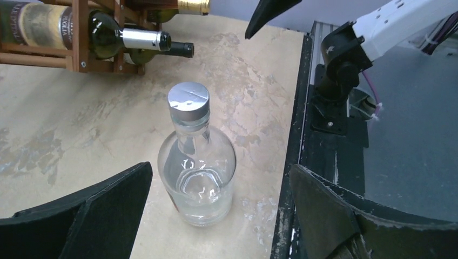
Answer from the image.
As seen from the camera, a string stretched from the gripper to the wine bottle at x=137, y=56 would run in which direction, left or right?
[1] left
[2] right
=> 1
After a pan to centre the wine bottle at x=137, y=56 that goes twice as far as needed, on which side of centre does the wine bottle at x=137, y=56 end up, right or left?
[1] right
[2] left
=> 1
